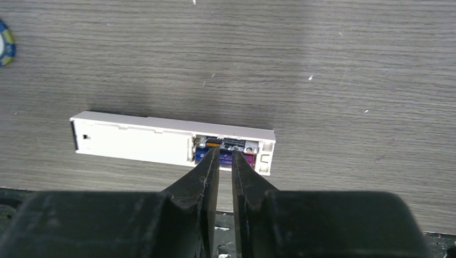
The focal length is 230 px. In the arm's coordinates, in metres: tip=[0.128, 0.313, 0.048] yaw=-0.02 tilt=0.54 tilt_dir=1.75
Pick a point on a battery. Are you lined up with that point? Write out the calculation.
Battery: at (230, 144)
Spot straight below the gripper: (228, 144)
Gap right in the image ≈ 0.002 m
Gap up in the image ≈ 0.000 m
Image right, in the arm's axes = (cos(yaw), sin(yaw)) = (cos(-0.02), sin(-0.02)) = (1.000, -0.020)
Image up, in the arm's axes = (-sin(yaw), cos(yaw)) = (0.020, 1.000)
Move = gap right × image right + gap up × image up = 0.002 × (1.000, -0.020) + 0.000 × (0.020, 1.000) = (0.002, 0.000) m
Target = tip + move = (0.128, 0.313) + (0.002, 0.000) = (0.130, 0.313) m
Length of the move = √(0.002² + 0.000²) = 0.002 m
Lined up (within 0.02 m)? 0.002 < 0.02, so yes
